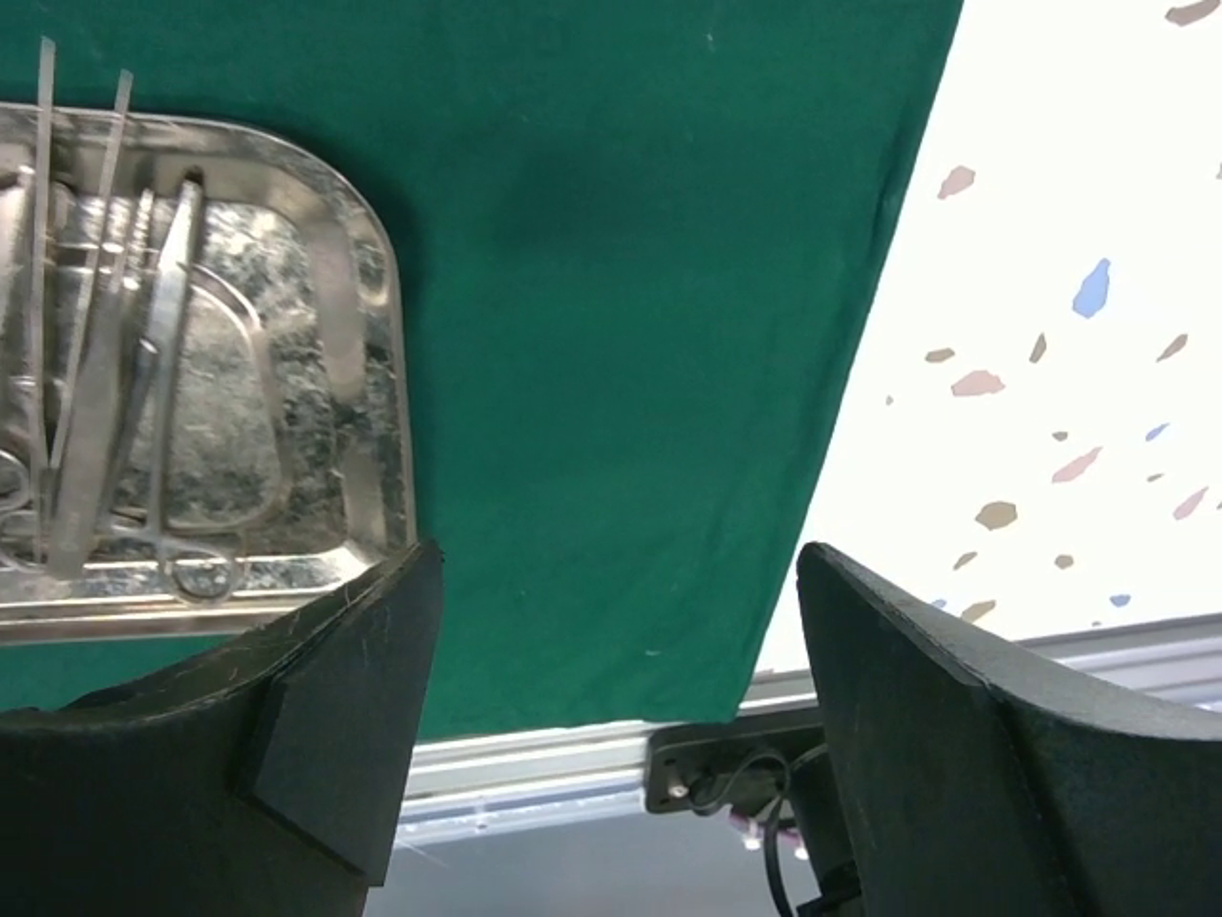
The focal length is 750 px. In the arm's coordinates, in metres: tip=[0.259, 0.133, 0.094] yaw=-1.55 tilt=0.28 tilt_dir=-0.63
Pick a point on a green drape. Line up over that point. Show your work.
Green drape: pixel (631, 285)
Going straight down, the gripper lands at: (571, 357)
Error right in the picture ≈ 0.016 m
Error up in the picture ≈ 0.021 m
Picture right, in the arm's axes = (cos(yaw), sin(yaw)) = (cos(-1.55), sin(-1.55)) = (0.021, -1.000)
Picture up, in the arm's axes = (-sin(yaw), cos(yaw)) = (1.000, 0.021)
Move = error right × picture right + error up × picture up = 0.016 × (0.021, -1.000) + 0.021 × (1.000, 0.021) = (0.021, -0.016) m
Target = tip + move = (0.259, 0.133) + (0.021, -0.016) = (0.280, 0.117) m
Length of the move = √(0.021² + (-0.016)²) = 0.026 m
Lined up to begin with (within 0.02 m)? 0.026 ≥ 0.02, so no
